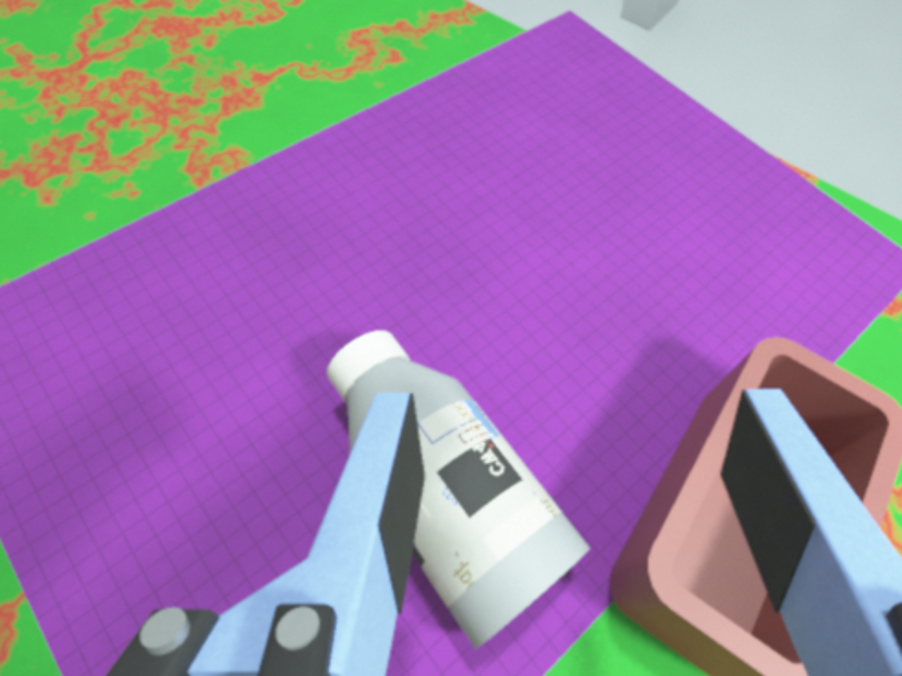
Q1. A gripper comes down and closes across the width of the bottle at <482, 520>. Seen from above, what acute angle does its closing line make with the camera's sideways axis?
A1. 33°

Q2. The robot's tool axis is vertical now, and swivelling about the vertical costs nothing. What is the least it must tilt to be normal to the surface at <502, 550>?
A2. 6°

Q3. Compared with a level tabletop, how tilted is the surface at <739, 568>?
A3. 0°

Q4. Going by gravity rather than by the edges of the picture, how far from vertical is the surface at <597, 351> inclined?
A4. 90°

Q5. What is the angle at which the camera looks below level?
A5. 62°

